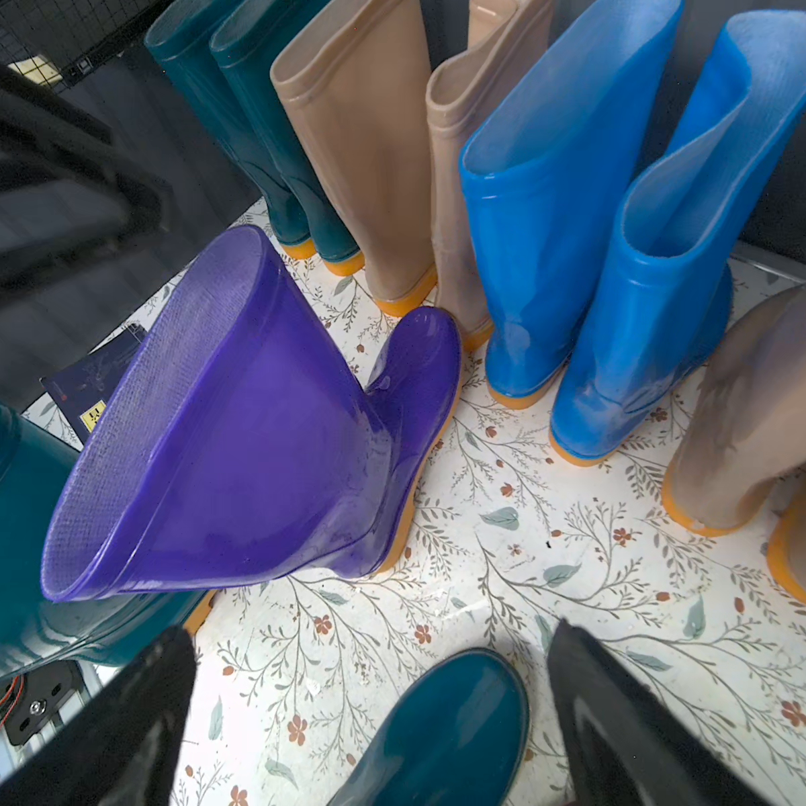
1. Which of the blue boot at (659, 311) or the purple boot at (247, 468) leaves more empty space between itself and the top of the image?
the purple boot
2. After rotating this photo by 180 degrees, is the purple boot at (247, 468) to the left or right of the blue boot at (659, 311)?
right
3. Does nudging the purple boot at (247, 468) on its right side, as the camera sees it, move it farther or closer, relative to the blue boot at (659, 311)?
farther
